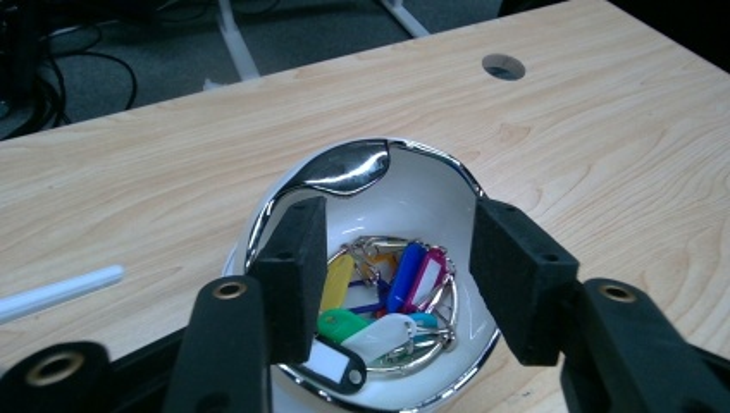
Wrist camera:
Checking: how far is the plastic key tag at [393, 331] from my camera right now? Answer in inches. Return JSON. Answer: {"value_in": 7.6}
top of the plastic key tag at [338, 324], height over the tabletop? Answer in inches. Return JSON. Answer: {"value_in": 2.0}
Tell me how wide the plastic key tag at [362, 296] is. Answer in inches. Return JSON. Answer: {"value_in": 0.9}
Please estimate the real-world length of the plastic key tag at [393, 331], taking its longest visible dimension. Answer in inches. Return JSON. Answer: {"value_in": 1.4}
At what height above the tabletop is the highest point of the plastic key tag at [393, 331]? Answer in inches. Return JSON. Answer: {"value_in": 2.2}
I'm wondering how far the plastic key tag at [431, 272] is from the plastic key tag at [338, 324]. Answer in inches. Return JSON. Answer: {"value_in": 2.4}
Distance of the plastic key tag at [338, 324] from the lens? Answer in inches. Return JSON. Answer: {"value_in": 7.7}
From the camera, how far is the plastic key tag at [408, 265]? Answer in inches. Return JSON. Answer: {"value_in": 8.5}
